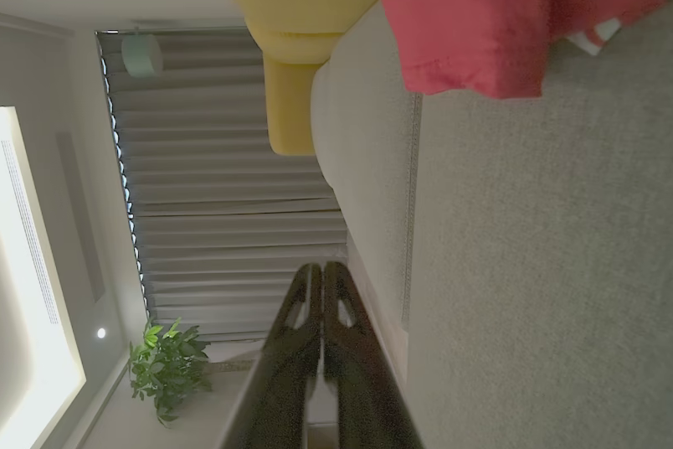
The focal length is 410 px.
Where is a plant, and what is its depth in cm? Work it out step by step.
Pixel: (167, 361)
Edge pixels: (132, 396), (200, 341)
Size in pixels = √((200 − 132)² + (396 − 341)²) = 87 px
True size ≈ 71.1 cm
Distance from the camera = focal length × true size ÷ size in pixels = 410 × 71.1 ÷ 87 = 335.1 cm
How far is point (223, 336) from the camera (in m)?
4.247
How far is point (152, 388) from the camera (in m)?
3.319
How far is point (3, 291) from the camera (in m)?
2.765
